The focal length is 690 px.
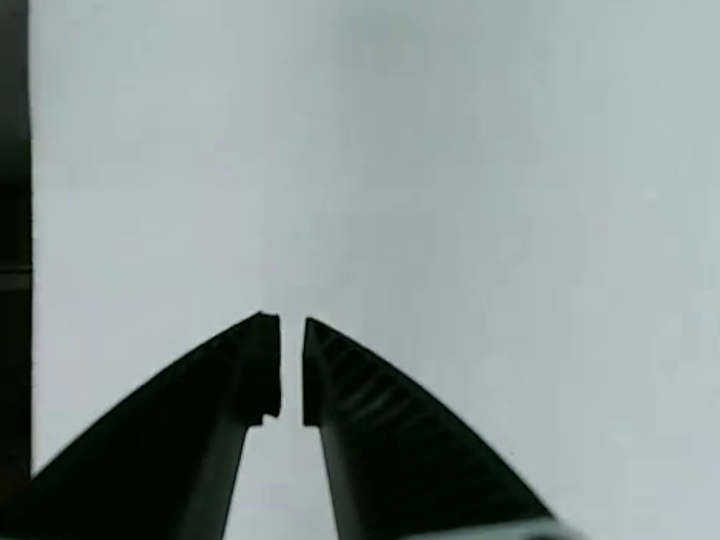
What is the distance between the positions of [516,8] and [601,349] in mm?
144

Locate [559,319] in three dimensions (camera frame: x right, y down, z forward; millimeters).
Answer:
(76, 19, 273)

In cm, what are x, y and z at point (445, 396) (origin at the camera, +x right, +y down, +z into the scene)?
(3.2, 4.7, 26.3)

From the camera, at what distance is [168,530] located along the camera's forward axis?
83mm

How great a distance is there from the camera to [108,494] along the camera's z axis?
0.09m

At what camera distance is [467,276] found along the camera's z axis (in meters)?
0.27

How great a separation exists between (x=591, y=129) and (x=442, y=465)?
0.22m

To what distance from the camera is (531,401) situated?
0.873 ft

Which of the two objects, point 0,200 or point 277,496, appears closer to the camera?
point 277,496

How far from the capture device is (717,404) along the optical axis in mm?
274

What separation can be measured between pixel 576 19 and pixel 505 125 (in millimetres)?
58

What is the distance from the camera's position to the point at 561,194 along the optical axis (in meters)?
0.28

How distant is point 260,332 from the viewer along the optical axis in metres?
0.13

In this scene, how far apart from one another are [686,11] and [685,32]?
10 millimetres

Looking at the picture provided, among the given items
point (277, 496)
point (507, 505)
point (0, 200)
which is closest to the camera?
point (507, 505)

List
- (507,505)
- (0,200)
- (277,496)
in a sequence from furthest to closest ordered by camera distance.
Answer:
1. (0,200)
2. (277,496)
3. (507,505)

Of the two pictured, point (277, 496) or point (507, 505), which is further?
point (277, 496)

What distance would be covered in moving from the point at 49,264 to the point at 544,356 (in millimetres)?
190

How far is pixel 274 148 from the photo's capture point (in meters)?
0.27

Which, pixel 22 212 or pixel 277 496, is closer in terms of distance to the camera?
pixel 277 496

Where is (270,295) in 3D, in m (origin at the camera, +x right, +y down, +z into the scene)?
(-0.034, 0.010, 0.262)

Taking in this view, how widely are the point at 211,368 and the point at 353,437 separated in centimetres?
3.1

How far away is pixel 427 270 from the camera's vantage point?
0.886ft
